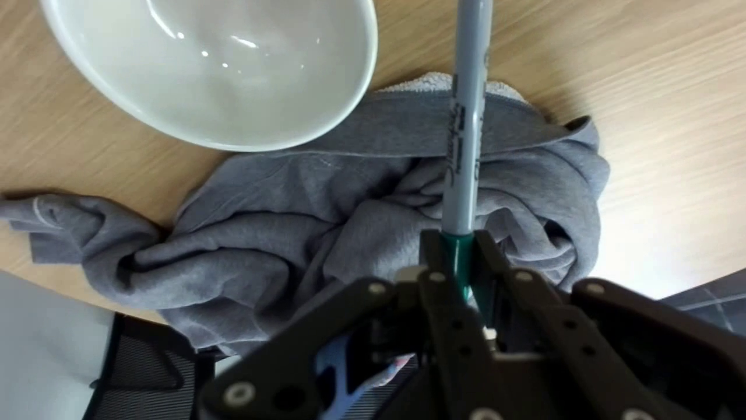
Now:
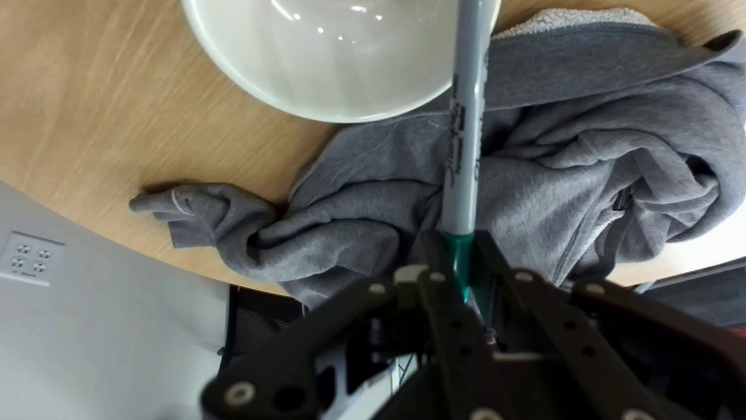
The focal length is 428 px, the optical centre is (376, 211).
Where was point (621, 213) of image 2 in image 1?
hidden
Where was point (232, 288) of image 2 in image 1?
[116, 315]
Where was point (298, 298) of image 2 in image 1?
[178, 329]
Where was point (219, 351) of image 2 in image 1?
[92, 384]
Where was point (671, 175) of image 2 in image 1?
[529, 235]
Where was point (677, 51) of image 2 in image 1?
[540, 126]
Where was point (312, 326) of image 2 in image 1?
on the gripper
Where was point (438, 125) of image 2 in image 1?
[330, 164]
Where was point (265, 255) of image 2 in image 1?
[137, 279]
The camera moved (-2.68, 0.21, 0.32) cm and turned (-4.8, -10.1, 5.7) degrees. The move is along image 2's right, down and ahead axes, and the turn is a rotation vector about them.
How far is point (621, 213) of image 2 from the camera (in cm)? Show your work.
In image 1: hidden, so can't triangulate
Depth by eye ≈ 38.0 cm
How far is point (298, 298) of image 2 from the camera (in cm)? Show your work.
In image 1: (178, 329)
Lens distortion: small
Without the rotation = (178, 329) rotated by (4.8, 10.1, -5.7) degrees = (276, 299)
Parallax in x = 276 - 298 = -22 px
Pixels from centre = 276 - 376 = -100 px
Depth = (focal length * move right - pixels from centre * move ahead) / parallax = (428 * (-2.68) - (-100) * 0.32) / (-22) = (-1147.04 - (-32)) / (-22) = -1115.04 / (-22) = 50.7 cm
